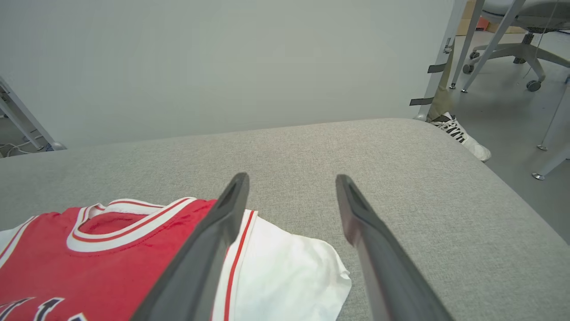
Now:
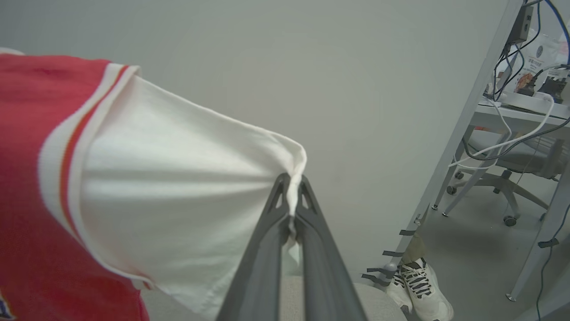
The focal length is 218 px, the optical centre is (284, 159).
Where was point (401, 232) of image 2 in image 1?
[429, 70]
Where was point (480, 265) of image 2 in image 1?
[506, 127]
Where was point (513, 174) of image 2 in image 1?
[534, 37]
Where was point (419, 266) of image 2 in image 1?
[449, 119]
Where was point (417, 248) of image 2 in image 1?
[444, 101]
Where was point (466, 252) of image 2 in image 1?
[490, 119]
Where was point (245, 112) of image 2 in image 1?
out of view
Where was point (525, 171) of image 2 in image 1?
[547, 27]
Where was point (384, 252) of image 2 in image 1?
[411, 101]
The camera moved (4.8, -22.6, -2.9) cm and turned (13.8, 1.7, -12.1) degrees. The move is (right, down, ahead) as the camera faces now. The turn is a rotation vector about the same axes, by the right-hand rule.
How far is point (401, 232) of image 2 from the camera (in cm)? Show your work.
Match in image 1: (429, 70)
Lens distortion: small
With the camera's turn undone = (429, 70) rotated by (-13.8, -1.7, 12.1) degrees = (422, 156)
Shift in y = 156 - 232 = -76 px
Pixels from centre = 156 - 159 = -3 px
Depth = (focal length · move down - pixels from centre · move ahead) / shift = (218 · (-22.6) - (-3) · (-2.9)) / (-76) = (-4926.8 - 8.7) / (-76) = -4935.5 / (-76) = 64.9 cm
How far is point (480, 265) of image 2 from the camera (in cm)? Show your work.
Match in image 1: (506, 127)
Lens distortion: too large to triangulate
Depth by eye ≈ 111.8 cm
